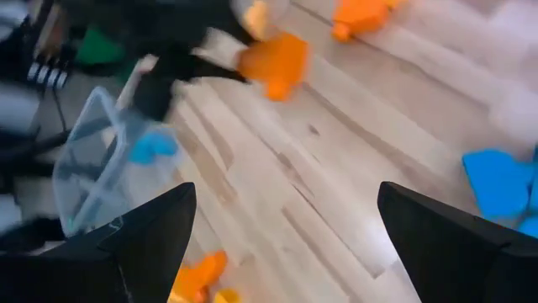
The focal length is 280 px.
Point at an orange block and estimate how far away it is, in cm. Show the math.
Position in the image: (271, 64)
Edge pixels: (257, 43), (300, 82)
Size in pixels = √((300 − 257)² + (82 − 43)²) = 58 px
Actual size ≈ 5.6 cm
Depth = focal length × actual size / size in pixels = 280 × 5.6 / 58 = 27.0 cm
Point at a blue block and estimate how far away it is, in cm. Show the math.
Position in the image: (499, 177)
Edge pixels: (497, 150), (503, 216)
Size in pixels = √((503 − 497)² + (216 − 150)²) = 66 px
Actual size ≈ 6.3 cm
Depth = focal length × actual size / size in pixels = 280 × 6.3 / 66 = 26.7 cm
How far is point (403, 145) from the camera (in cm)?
34.0
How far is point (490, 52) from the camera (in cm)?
30.1
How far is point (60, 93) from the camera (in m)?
3.44
